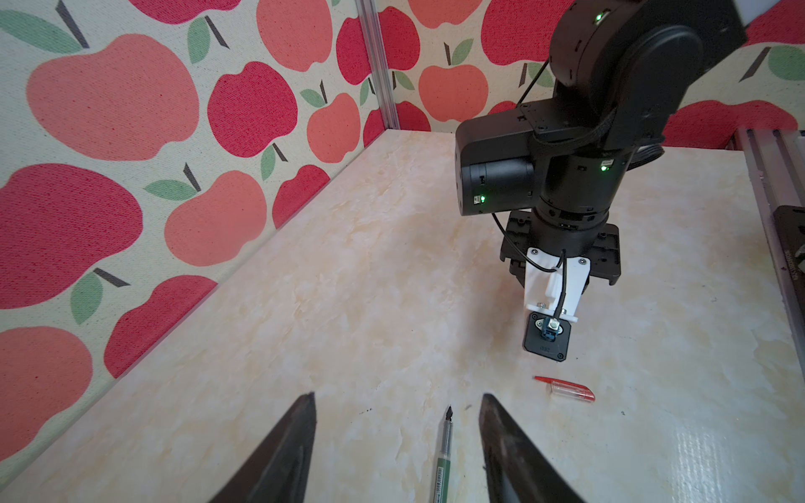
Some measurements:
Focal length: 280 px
[request] Still short of the green pen at x=442, y=453 after the jaws advance 0.19 m straight ahead?
[reply] No.
[request] Horizontal alignment with the green pen at x=442, y=453 requires moving which way, left or right?
[reply] It's right for the green pen at x=442, y=453.
